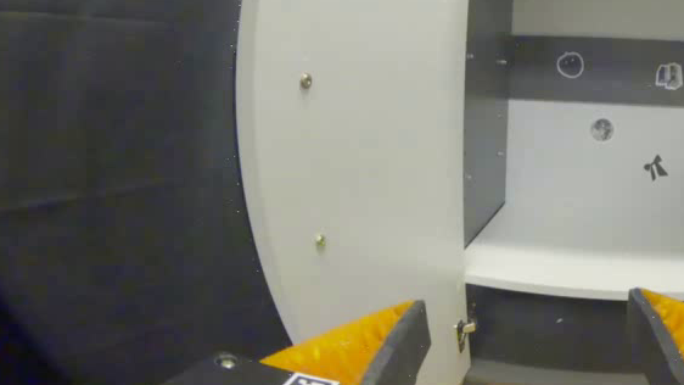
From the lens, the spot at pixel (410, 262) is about 33.2 cm away.
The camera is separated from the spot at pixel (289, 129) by 20.3 cm.
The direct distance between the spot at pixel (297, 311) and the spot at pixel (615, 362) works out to 51.4 cm.
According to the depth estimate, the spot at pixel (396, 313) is 14.7 cm from the camera.
